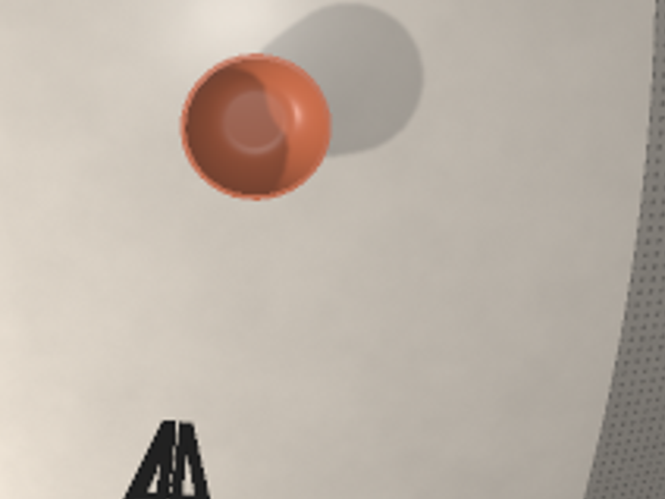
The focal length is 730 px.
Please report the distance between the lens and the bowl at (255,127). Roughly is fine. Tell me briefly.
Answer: About 43 centimeters from the camera.
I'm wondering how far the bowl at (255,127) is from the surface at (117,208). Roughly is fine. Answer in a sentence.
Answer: The distance is about 10 centimeters.
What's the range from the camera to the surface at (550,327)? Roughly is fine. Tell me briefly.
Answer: Close to 51 centimeters.
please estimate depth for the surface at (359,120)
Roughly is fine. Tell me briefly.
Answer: Close to 44 centimeters.
